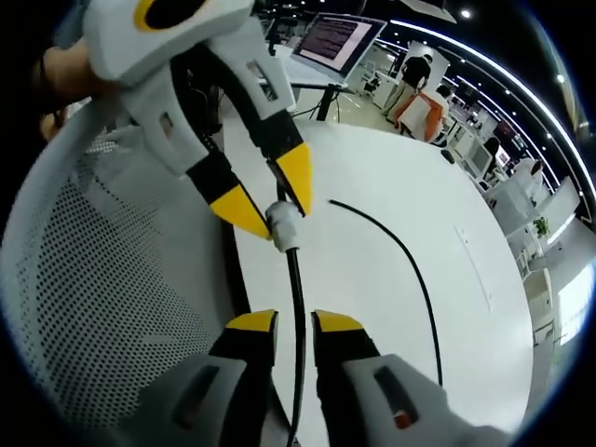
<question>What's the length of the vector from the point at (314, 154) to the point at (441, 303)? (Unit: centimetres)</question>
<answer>43.6 centimetres</answer>
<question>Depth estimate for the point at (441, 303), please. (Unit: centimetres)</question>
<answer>29.3 centimetres</answer>
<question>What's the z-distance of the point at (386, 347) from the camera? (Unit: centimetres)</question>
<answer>23.0 centimetres</answer>
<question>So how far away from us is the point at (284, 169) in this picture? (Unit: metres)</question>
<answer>0.107 metres</answer>
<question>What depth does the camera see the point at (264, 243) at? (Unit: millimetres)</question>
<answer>285 millimetres</answer>
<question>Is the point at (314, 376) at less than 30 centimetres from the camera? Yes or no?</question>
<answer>Yes</answer>
